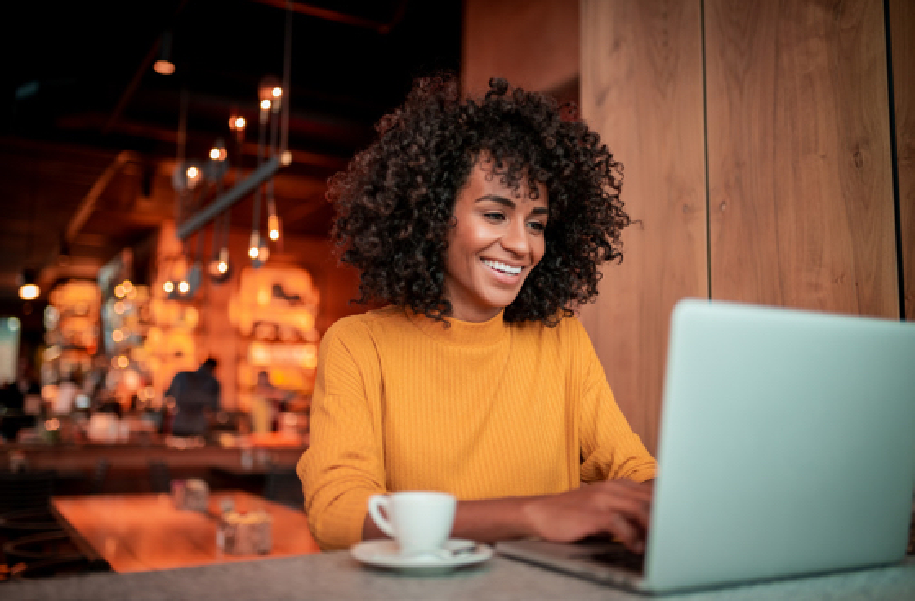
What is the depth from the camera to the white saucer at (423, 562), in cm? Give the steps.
Edge pixels: (350, 555), (494, 553)
Actual size parallel to the image plane: about 16.0 cm
Size in pixels = sqrt((494 - 350)^2 + (555 - 553)^2) = 144 px
Focal length: about 720 px
Distance = focal length * actual size / size in pixels = 720 * 16.0 / 144 = 80.0 cm
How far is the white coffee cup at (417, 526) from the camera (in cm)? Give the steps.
Edge pixels: (368, 510), (455, 510)
Actual size parallel to the image plane: about 10.1 cm
Size in pixels = 455 - 368 = 87 px
Distance = focal length * actual size / size in pixels = 720 * 10.1 / 87 = 83.6 cm
